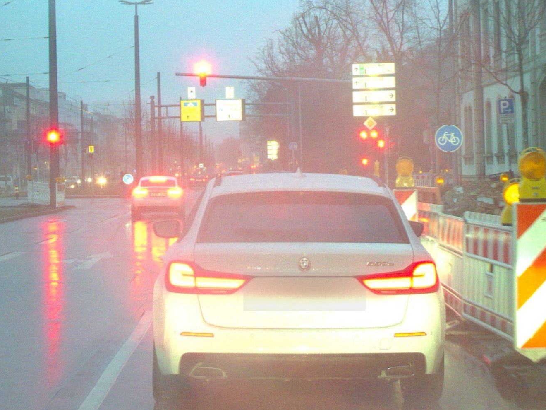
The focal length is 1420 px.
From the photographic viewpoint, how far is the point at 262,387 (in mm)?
7709

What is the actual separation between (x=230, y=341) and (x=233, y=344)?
5 cm

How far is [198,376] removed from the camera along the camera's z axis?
7731mm

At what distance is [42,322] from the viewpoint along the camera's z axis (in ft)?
25.0

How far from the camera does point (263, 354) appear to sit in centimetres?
772

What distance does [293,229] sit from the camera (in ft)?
25.6

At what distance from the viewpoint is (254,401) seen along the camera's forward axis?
770 centimetres

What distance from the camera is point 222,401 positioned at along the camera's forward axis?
25.3ft

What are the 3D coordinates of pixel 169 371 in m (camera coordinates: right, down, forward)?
(-0.57, 0.91, 7.82)

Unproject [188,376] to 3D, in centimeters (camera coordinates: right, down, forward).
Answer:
(-46, 93, 772)

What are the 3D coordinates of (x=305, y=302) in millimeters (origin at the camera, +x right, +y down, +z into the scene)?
(177, 531, 7790)

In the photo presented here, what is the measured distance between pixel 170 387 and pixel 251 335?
52 cm

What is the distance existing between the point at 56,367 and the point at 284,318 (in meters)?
1.29

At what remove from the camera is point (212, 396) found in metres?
7.72

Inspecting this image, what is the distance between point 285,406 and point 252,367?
0.90 feet

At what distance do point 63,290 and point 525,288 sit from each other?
3621 millimetres

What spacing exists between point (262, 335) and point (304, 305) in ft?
0.95

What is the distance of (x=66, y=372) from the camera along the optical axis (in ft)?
25.4
